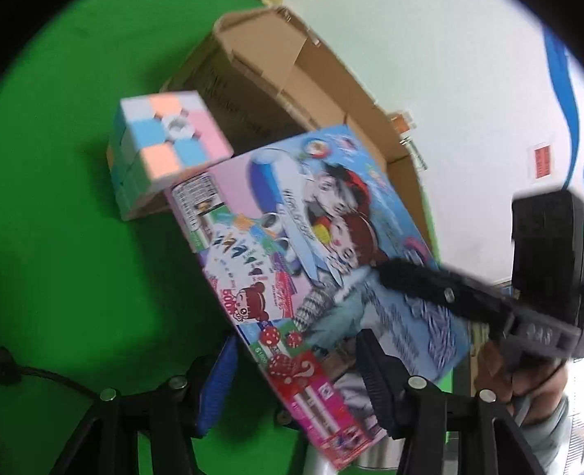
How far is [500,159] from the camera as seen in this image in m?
0.84

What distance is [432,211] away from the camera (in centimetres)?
122.2

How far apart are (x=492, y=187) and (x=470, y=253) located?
24.38 inches

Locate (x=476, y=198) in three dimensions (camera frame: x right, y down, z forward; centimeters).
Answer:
(96.4, -23.4, 106.1)

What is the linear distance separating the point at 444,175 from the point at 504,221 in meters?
0.58

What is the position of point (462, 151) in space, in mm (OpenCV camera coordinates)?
(753, -406, 892)

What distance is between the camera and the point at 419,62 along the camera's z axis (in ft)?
2.17

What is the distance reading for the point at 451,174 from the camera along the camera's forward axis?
1006 mm

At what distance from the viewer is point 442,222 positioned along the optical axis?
126.8 cm

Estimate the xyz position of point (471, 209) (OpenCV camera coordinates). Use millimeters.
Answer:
(985, -179, 1129)

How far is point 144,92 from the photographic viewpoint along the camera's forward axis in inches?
6.35

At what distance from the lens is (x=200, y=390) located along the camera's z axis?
0.222 ft

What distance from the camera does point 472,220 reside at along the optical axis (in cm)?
118.4

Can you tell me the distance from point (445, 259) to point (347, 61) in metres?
1.42

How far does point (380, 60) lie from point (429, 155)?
477 millimetres

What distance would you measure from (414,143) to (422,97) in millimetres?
217

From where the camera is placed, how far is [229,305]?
0.365ft
